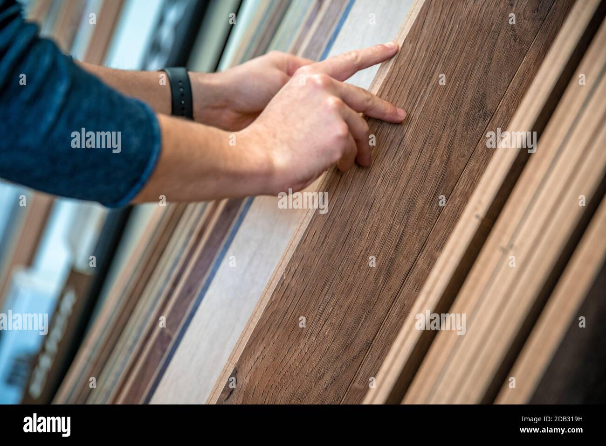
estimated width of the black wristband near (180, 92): 0.9 inches.
